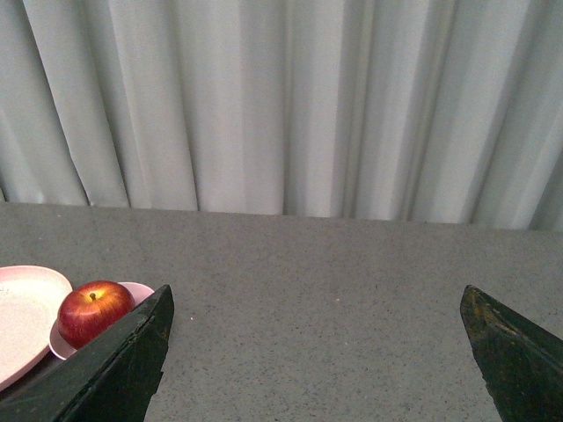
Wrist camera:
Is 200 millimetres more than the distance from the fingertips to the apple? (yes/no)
no
